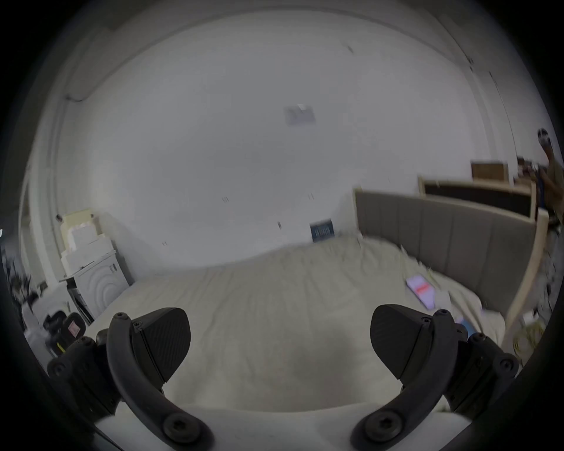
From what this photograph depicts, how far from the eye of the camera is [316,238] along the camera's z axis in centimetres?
127.5

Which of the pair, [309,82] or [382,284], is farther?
[309,82]

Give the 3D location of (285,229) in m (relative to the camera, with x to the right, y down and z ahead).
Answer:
(0.027, 0.028, 1.240)

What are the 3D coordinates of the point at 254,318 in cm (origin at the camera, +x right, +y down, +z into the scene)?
(-10.4, 34.9, 56.0)

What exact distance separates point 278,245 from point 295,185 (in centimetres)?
46.1

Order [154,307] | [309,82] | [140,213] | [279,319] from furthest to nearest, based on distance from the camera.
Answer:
[140,213] > [309,82] > [154,307] > [279,319]

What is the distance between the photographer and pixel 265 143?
1087mm

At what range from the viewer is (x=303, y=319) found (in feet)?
1.68

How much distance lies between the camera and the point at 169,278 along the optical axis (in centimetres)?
106.9

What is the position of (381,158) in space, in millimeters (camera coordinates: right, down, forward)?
(835, -567, 1174)

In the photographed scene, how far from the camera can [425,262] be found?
52.1 centimetres

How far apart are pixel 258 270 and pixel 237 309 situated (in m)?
0.32

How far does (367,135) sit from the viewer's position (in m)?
1.12

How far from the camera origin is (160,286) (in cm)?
95.9

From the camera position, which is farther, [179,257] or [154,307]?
[179,257]

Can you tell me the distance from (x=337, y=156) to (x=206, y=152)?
0.97 metres

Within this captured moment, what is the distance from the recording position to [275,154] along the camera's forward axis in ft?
3.65

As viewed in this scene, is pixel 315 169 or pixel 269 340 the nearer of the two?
pixel 269 340

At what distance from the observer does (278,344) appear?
43.1 cm

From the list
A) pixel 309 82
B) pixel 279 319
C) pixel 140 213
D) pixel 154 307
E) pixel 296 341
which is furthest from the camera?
pixel 140 213

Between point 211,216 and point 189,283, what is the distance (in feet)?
1.68

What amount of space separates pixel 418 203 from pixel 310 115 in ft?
3.19

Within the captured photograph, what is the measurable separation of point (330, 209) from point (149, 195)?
4.839 ft
